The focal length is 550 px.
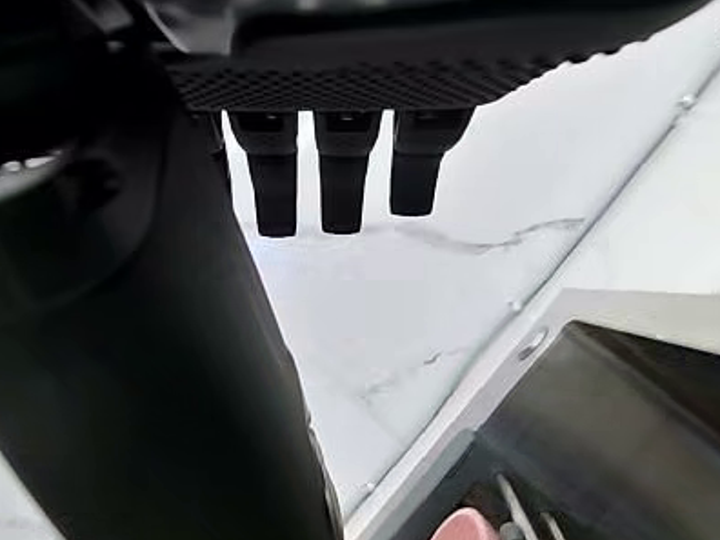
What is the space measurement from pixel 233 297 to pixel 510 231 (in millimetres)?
446

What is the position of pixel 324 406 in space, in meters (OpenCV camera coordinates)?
(-0.034, 0.125, 0.506)

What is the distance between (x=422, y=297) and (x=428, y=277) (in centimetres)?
1.8

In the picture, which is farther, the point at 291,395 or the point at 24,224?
the point at 291,395

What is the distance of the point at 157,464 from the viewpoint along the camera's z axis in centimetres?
6.2

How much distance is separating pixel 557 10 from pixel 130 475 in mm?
67

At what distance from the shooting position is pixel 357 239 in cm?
49.9

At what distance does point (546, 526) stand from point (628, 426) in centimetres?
7.4

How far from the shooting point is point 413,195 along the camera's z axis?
0.153 meters

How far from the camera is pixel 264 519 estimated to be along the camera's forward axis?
73mm

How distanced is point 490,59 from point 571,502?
30.9 cm

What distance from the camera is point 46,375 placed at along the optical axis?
52 millimetres

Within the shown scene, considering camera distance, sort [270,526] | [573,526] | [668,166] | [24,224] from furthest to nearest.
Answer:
[668,166] → [573,526] → [270,526] → [24,224]

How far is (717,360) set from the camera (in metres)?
0.178

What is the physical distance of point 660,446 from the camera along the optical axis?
30.1 cm

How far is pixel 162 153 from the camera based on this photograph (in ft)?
0.173

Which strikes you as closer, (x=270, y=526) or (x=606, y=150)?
(x=270, y=526)

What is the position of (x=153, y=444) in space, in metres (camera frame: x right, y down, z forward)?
(-0.023, 0.019, 0.060)

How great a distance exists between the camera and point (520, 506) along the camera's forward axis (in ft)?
0.936

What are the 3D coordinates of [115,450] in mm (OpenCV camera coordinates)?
(-27, 20, 59)

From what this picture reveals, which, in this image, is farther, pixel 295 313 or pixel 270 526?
pixel 295 313

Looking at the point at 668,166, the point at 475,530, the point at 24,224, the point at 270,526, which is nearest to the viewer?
the point at 24,224

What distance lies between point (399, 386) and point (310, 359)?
84 mm
